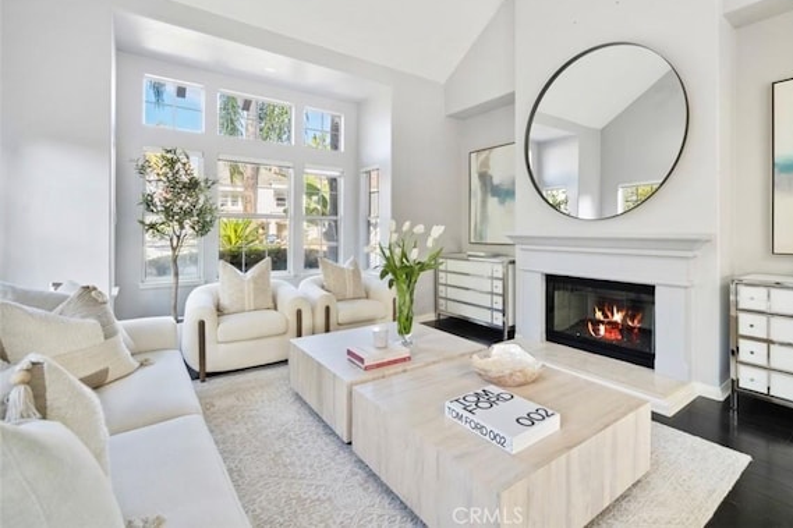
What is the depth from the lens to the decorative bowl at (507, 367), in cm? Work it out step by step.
Edge pixels: (471, 365), (542, 365)
True size across the view ≈ 35.7 cm
Size in pixels = 542 - 471 = 71 px
Focal length ≈ 390 px
Depth = focal length · true size / size in pixels = 390 · 35.7 / 71 = 196.1 cm
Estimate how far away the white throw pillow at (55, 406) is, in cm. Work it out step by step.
Edge pixels: (0, 374), (109, 457)
True size across the view ≈ 36.0 cm
Size in pixels = √((109 - 0)² + (457 - 374)²) = 137 px
Depth = focal length · true size / size in pixels = 390 · 36.0 / 137 = 102.5 cm
